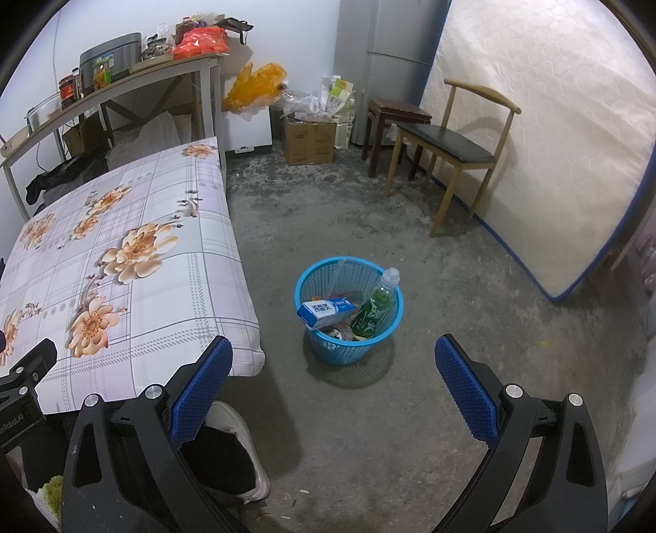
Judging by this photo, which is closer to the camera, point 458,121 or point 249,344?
point 249,344

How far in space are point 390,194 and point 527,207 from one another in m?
0.726

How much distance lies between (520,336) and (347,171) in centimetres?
125.4

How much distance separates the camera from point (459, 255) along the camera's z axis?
101.9cm

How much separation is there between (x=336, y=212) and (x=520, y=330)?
3.079 ft

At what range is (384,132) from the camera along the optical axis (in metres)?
1.196

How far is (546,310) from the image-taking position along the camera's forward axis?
2.762 feet

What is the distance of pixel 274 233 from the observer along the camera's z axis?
3.273ft

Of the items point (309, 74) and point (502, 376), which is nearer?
point (502, 376)

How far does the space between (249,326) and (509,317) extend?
958 mm

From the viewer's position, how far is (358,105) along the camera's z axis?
58.36 inches

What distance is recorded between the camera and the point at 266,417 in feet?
1.775

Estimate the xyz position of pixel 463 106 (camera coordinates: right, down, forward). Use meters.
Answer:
(0.729, -0.930, 1.095)

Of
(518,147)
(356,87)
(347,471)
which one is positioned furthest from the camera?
(356,87)

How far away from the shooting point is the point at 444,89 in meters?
1.186

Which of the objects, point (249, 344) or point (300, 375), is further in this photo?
point (300, 375)

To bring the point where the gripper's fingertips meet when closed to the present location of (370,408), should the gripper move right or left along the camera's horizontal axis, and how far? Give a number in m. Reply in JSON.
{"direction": "right", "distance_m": 0.090}

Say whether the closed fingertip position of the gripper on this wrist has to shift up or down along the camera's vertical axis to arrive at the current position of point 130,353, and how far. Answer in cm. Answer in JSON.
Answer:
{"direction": "down", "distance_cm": 4.3}

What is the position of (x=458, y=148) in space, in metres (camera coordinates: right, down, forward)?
(0.498, -0.487, 0.854)

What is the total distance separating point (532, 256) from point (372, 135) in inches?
47.15

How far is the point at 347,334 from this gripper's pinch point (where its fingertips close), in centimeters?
50.8

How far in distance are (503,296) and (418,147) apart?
92.4cm

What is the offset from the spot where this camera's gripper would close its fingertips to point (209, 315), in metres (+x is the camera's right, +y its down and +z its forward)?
(-0.121, 0.008, 0.088)

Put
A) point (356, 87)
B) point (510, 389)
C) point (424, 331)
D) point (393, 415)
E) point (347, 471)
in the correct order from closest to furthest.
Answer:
point (510, 389) < point (347, 471) < point (393, 415) < point (424, 331) < point (356, 87)

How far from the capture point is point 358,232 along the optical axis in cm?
105.2

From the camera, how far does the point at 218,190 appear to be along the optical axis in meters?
0.395

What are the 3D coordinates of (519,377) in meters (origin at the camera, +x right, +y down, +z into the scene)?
(0.628, 0.371, 0.639)
